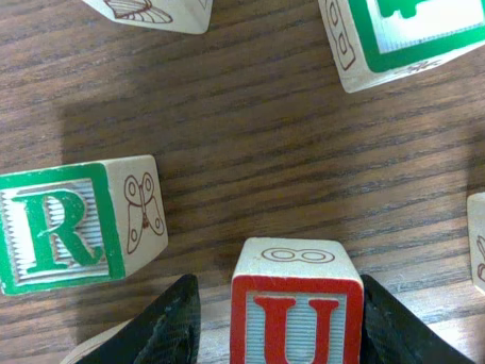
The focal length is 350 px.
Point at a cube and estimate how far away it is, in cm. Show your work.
Pixel: (77, 226)
Endpoints: (67, 166), (85, 283)
Size in pixels = sqrt((85 - 67)**2 + (283 - 166)**2) = 118 px
True size ~ 2.7 cm
Depth = focal length * true size / size in pixels = 350 * 2.7 / 118 = 8.0 cm
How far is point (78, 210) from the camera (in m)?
0.077
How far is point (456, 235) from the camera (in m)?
0.106
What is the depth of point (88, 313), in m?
0.111
